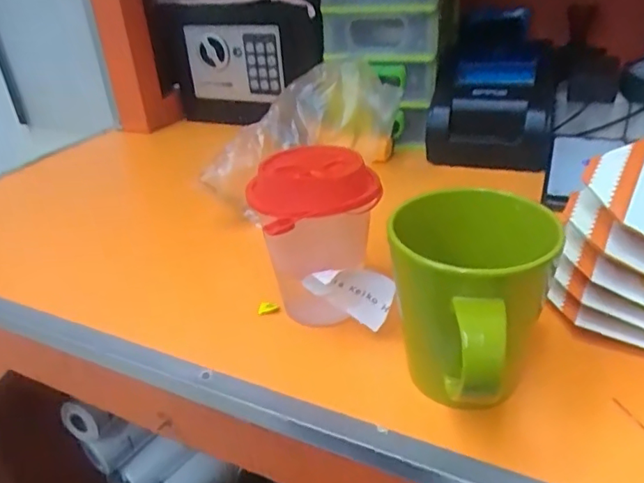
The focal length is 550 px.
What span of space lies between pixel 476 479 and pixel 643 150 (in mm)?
243

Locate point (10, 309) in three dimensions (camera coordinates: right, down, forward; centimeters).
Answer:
(-24.3, 5.3, 42.6)

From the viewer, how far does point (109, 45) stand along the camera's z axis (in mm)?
758

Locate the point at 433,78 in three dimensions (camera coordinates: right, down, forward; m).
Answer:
(0.129, -0.188, 0.630)

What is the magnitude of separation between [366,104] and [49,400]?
635 mm

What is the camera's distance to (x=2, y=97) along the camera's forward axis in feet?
4.786

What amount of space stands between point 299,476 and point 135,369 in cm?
13.2

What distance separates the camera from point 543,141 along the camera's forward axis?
1.887ft

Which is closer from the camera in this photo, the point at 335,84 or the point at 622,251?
the point at 622,251

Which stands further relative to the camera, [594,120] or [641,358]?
[594,120]

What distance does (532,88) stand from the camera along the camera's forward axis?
61.2cm

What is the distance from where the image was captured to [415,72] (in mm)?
623

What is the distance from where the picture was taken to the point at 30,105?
1.447 metres

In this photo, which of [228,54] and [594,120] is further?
[228,54]

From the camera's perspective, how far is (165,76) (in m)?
1.004

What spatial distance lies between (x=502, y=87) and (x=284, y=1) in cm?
27.6

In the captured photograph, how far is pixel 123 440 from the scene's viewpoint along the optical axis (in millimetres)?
810

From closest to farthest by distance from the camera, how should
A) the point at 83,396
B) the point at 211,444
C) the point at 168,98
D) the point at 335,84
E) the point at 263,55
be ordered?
the point at 211,444 → the point at 83,396 → the point at 335,84 → the point at 263,55 → the point at 168,98

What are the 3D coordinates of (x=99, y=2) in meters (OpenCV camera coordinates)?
(-0.280, -0.301, 0.681)

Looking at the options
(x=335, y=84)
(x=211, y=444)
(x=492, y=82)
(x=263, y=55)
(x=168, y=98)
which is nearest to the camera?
(x=211, y=444)

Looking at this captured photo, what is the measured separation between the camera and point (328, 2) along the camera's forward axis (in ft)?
2.104

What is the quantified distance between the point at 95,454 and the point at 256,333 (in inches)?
12.17

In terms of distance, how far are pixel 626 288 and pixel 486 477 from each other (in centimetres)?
14.9
